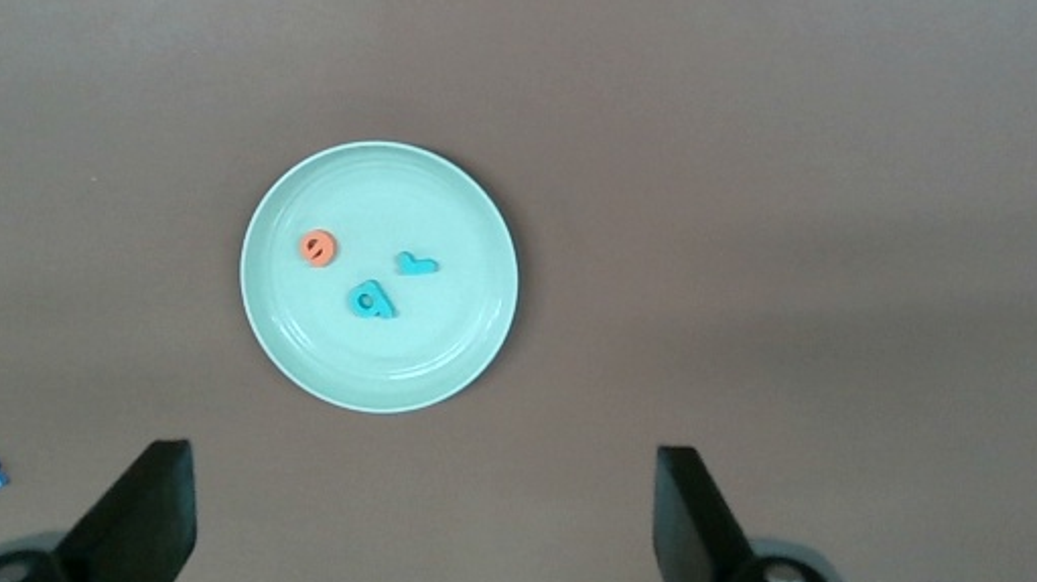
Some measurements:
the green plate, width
19.7 centimeters wide.
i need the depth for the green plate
Approximately 57.0 centimeters.
